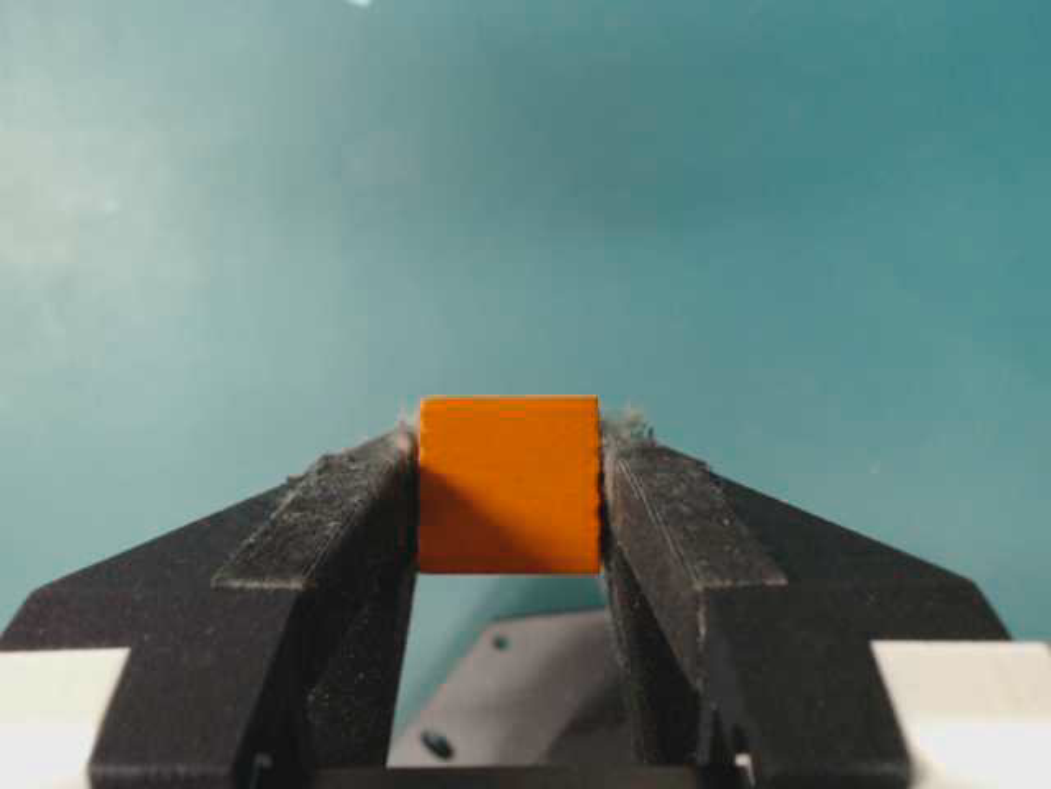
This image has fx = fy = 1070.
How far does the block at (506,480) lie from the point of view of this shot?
141 mm
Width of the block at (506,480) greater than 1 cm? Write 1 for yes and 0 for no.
1
